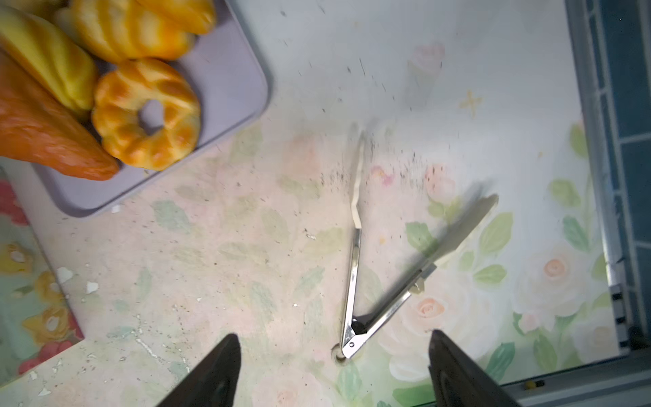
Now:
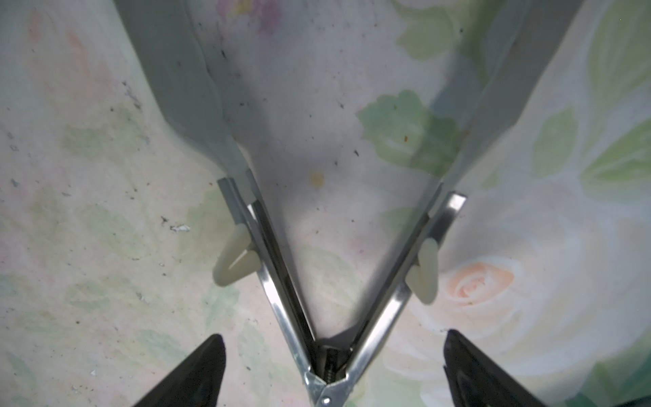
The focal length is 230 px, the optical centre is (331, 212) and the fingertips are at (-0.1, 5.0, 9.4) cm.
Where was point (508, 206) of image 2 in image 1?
[447, 278]
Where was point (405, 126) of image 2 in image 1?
[420, 234]
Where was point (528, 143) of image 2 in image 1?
[458, 257]
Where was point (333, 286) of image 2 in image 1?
[369, 290]
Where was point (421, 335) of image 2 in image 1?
[400, 328]
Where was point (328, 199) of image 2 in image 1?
[382, 250]
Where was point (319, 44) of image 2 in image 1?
[401, 196]
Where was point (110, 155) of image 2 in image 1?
[297, 194]
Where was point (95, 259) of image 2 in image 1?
[255, 234]
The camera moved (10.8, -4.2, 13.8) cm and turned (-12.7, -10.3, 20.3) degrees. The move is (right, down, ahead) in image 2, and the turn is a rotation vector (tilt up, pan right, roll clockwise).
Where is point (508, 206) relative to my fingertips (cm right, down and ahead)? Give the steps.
Match in image 1: (447, 278)
Lens distortion: small, but non-square pixels can throw off triangulation
Estimated depth ~ 10.5 cm
Right of the camera = (x - centre x) * depth / focal length = (508 - 331) * 10.5 / 230 = 8.1 cm
Down from the camera = (y - centre y) * depth / focal length = (206 - 212) * 10.5 / 230 = -0.3 cm
From the fingertips = (right, down, depth) - fingertips = (8.1, -0.3, 10.5) - (-0.1, 5.0, 9.4) = (8.2, -5.3, 1.1) cm
Would closing now pinch that exact spot? no
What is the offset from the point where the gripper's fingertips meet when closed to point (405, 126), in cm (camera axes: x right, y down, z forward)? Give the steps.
Match in image 1: (420, 234)
Lens distortion: small
Corrected for the turn = (420, 234) rotated by (12.7, 10.3, -20.3) degrees = (466, 139)
Shift in x = 466 - 405 = 61 px
Pixels from centre = 466 - 331 = 135 px
Depth = (focal length * move right - pixels from centre * move ahead) / shift = (230 * 10.8 - 135 * 13.8) / 61 = (2484 - 1863) / 61 = 621 / 61 = 10.2 cm
Right of the camera ~ 3.3 cm
Down from the camera ~ -3.6 cm
From the fingertips = (right, down, depth) - fingertips = (3.3, -3.6, 10.2) - (-0.1, 5.0, 9.4) = (3.4, -8.6, 0.8) cm
Would closing now pinch that exact spot? no
